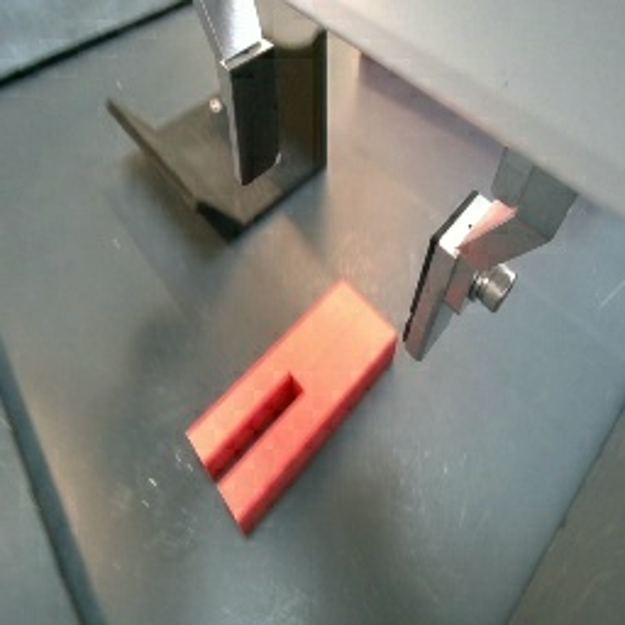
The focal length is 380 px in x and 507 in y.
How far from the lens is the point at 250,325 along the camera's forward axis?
0.714 ft

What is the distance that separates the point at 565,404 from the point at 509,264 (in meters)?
0.072

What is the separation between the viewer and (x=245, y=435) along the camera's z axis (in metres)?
0.178

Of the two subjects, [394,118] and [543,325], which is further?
[394,118]

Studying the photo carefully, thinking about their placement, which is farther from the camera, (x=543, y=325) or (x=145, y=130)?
(x=145, y=130)

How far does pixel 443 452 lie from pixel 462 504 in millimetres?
19

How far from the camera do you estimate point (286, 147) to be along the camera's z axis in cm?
28.6

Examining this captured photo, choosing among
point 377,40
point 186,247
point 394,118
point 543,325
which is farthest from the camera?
point 394,118

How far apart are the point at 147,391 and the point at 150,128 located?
17.2cm

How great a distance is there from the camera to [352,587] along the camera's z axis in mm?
153

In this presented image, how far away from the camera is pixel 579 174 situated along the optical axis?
0.059 meters

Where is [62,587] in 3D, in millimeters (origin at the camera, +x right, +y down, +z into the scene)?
(-94, 79, 147)

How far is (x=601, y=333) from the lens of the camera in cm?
20.5

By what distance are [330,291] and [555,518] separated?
13.6cm

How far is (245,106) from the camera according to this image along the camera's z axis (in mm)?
146

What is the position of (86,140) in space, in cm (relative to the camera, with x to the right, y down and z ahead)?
(-18.3, -11.0, 31.7)

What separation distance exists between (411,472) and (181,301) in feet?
0.481

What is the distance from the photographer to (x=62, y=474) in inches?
7.09

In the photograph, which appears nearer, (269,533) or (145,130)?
(269,533)

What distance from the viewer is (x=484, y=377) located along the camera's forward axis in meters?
0.196

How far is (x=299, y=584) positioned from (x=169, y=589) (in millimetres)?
53

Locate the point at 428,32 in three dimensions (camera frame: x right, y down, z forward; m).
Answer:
(0.023, -0.039, 0.070)

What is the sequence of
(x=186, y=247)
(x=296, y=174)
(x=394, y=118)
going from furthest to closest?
(x=394, y=118), (x=296, y=174), (x=186, y=247)
